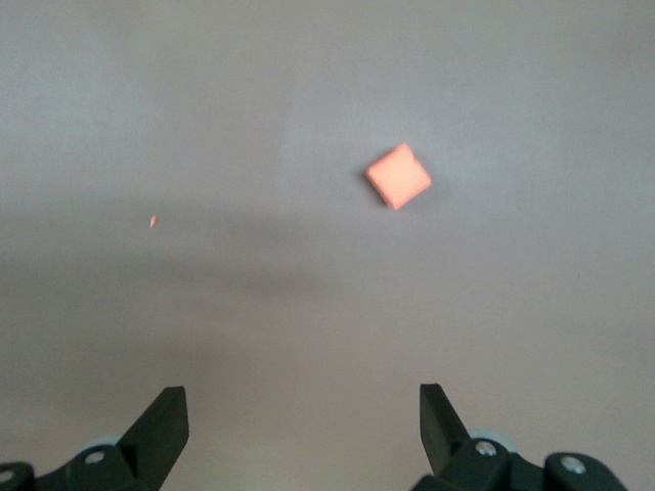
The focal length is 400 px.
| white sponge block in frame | no |
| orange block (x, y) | [398, 175] |
